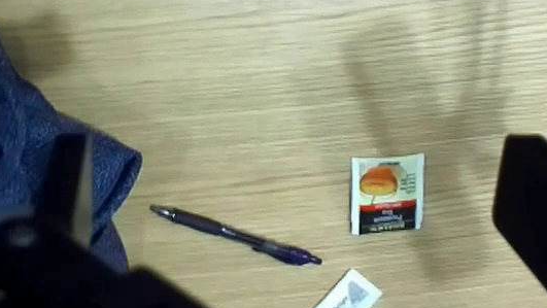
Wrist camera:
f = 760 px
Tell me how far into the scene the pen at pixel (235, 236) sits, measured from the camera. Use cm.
59.7 cm, roughly.

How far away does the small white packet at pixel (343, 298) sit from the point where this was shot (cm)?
The camera is 64.3 cm from the small white packet at pixel (343, 298).

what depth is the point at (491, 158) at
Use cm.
Looks like 63.1 cm.

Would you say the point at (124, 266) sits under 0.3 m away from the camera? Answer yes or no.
no

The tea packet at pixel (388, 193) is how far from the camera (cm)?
It's roughly 62.0 cm from the lens.

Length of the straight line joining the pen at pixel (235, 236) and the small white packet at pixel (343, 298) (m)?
Estimated: 0.109 m.

